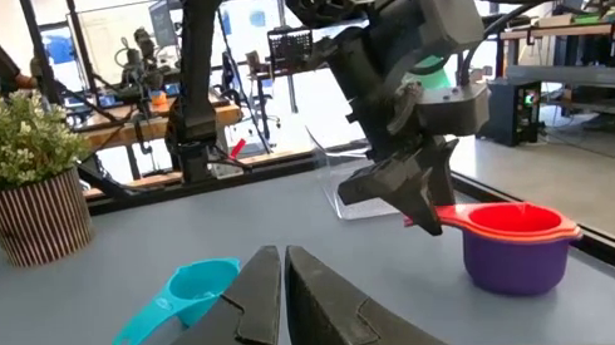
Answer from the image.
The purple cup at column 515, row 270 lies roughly 320mm from the fingertips.
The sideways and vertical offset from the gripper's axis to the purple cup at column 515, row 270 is 212mm to the right and 118mm down.
